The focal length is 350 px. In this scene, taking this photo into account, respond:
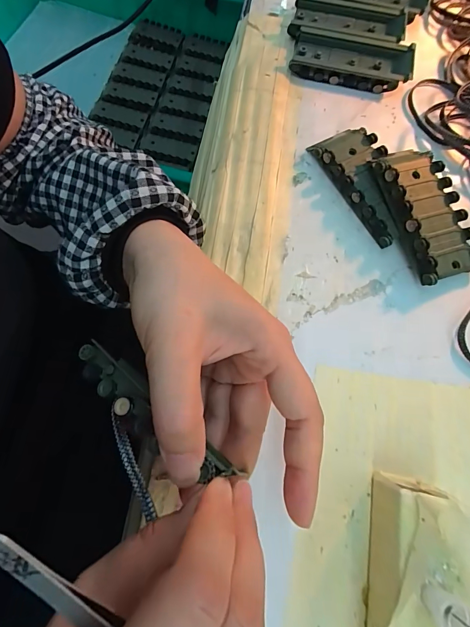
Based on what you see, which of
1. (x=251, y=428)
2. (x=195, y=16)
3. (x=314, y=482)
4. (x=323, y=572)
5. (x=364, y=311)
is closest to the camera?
(x=314, y=482)

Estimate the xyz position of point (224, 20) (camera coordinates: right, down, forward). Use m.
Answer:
(-0.016, -0.492, 0.499)

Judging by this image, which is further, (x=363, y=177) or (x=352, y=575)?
(x=363, y=177)

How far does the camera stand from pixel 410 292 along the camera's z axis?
0.819ft

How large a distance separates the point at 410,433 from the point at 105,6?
2.544 feet

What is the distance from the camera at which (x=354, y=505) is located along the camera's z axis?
0.223 meters

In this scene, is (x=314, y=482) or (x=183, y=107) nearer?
(x=314, y=482)

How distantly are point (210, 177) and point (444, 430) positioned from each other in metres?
0.224

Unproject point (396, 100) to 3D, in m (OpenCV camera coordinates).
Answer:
(0.138, -0.185, 0.280)

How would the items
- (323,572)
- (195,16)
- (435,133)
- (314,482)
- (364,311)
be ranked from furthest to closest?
1. (195,16)
2. (435,133)
3. (364,311)
4. (323,572)
5. (314,482)

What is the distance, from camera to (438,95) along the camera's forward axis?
0.939 feet

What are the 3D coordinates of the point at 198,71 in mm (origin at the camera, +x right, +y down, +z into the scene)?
(-63, -422, 531)

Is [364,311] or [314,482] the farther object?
[364,311]

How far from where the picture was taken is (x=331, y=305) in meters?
0.243

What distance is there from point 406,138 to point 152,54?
49.7 cm

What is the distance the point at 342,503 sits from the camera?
222 millimetres

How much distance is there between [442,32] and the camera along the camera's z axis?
0.978 ft

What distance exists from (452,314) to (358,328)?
6.4cm

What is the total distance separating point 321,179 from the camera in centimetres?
26.2

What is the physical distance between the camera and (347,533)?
221 millimetres

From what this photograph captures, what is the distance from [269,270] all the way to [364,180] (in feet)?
0.324

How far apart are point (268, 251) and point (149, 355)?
0.126m

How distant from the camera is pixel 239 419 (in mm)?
196
